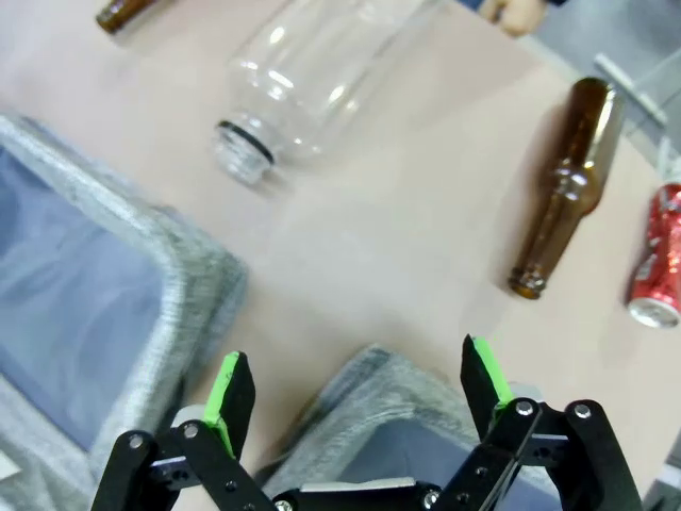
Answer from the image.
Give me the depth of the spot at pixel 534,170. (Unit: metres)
0.271 metres

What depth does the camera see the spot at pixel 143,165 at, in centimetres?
24.7 centimetres

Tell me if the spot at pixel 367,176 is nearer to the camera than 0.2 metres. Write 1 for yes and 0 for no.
0

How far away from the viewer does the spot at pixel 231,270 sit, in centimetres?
23.7 centimetres

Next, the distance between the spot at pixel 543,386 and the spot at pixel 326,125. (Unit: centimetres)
25.0 centimetres

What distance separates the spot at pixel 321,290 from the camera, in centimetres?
25.0 centimetres

